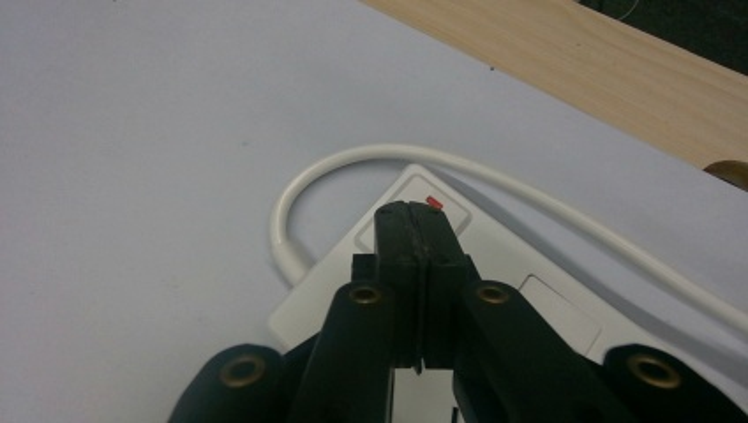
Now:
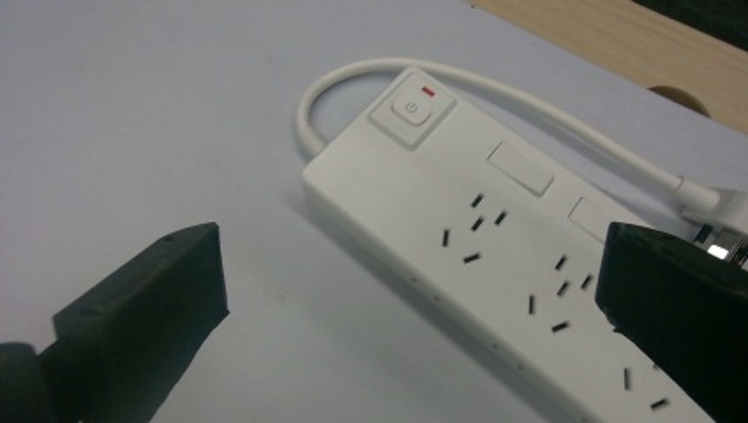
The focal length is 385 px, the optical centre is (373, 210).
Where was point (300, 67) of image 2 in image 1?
[280, 154]
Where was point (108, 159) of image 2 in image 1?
[43, 281]
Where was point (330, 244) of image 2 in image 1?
hidden
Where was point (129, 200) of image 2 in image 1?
[64, 337]
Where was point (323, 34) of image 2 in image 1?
[309, 109]
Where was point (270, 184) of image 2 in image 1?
[238, 315]
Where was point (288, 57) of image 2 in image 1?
[266, 140]
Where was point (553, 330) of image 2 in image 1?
out of view
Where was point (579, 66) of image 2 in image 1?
[625, 144]
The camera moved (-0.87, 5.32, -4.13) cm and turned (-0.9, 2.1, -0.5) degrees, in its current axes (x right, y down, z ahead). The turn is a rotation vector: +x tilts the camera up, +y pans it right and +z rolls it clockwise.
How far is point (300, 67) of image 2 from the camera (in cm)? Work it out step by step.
Match in image 1: (280, 154)
Lens distortion: small
With the camera's turn undone = (280, 154) rotated by (0.9, -2.1, 0.5) degrees = (265, 146)
Parallax in y = 146 - 67 = 79 px
Pixels from centre = 146 - 210 = -64 px
Depth = (focal length * move down - pixels from centre * move ahead) / parallax = (385 * 5.32 - (-64) * (-4.13)) / 79 = (2048.2 - 264.32) / 79 = 1783.88 / 79 = 22.6 cm
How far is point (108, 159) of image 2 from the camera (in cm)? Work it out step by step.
Match in image 1: (43, 281)
Lens distortion: small
With the camera's turn undone = (43, 281) rotated by (0.9, -2.1, 0.5) degrees = (18, 274)
Parallax in y = 274 - 159 = 115 px
Pixels from centre = 274 - 210 = 64 px
Depth = (focal length * move down - pixels from centre * move ahead) / parallax = (385 * 5.32 - 64 * (-4.13)) / 115 = (2048.2 - (-264.32)) / 115 = 2312.52 / 115 = 20.1 cm
